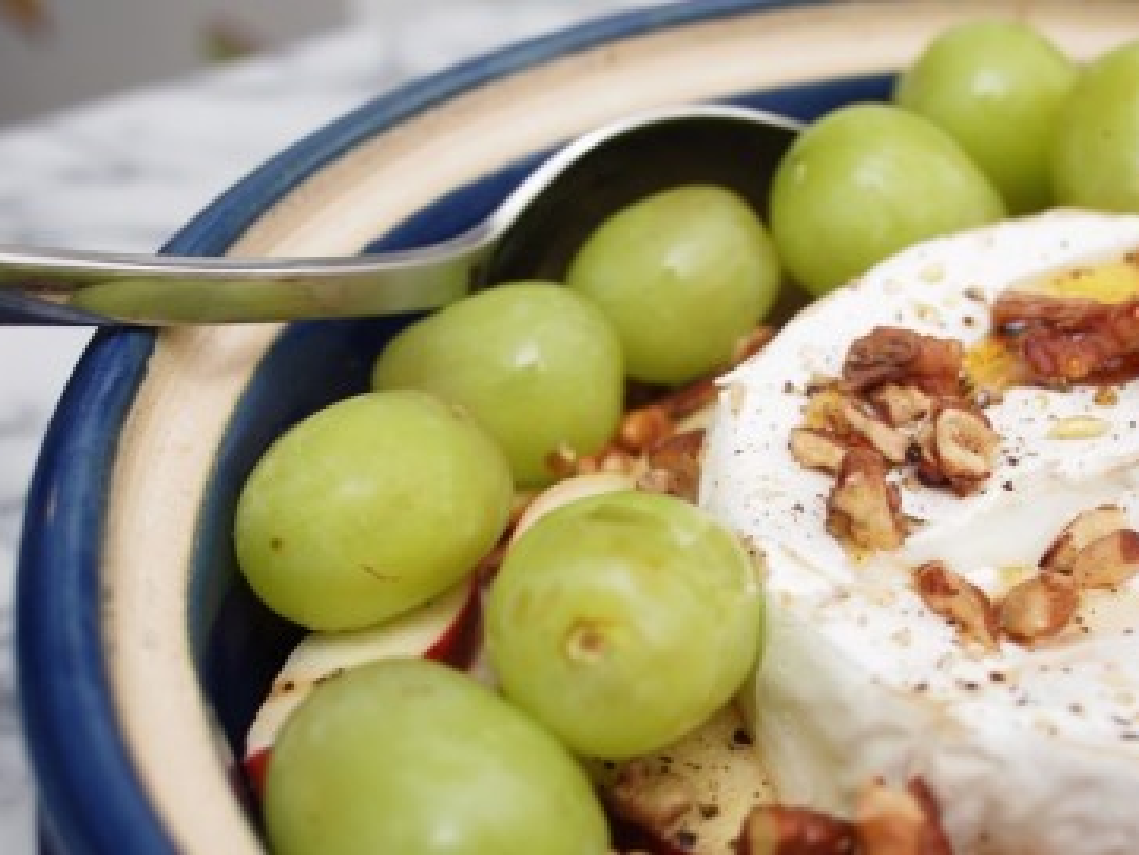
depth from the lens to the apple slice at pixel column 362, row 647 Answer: 9.3 inches.
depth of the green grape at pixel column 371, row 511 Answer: 8.9 inches.
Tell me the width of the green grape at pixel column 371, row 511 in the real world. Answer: 0.7 inches.
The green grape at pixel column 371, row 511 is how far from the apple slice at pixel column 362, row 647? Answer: 0.6 inches.
